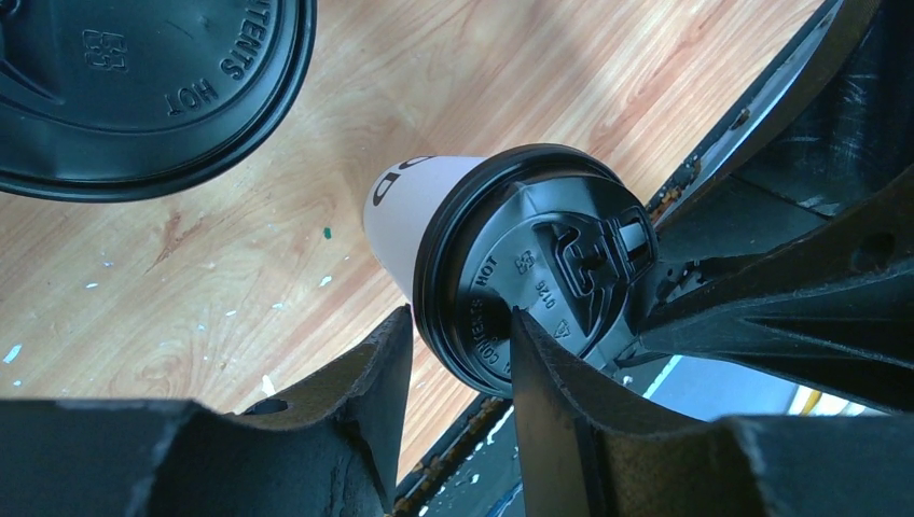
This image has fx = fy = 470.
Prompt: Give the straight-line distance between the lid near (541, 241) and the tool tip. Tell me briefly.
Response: The separation between the fingertips and the lid near (541, 241) measures 3.5 cm.

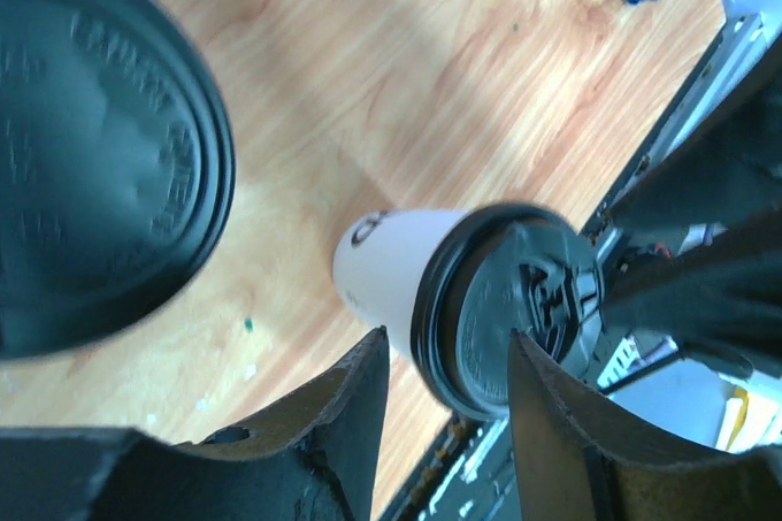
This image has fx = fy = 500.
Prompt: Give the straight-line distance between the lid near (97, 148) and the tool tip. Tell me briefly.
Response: The separation between the fingertips and the lid near (97, 148) measures 9.7 cm.

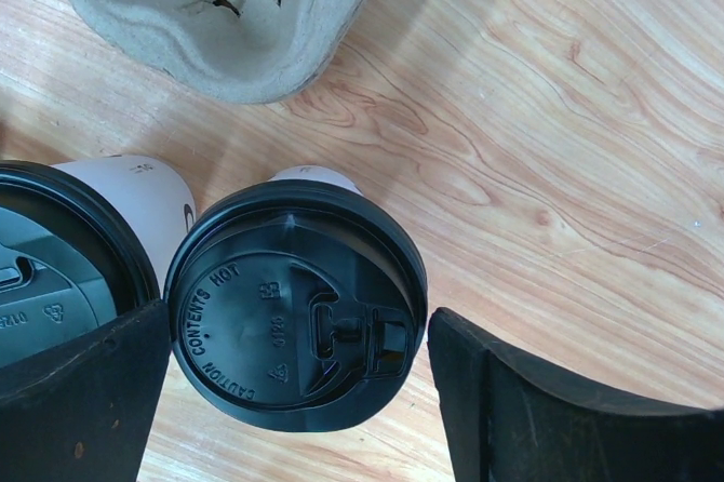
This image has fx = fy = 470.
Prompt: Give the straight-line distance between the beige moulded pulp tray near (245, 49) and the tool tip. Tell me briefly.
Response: The separation between the fingertips and the beige moulded pulp tray near (245, 49) measures 10.1 cm.

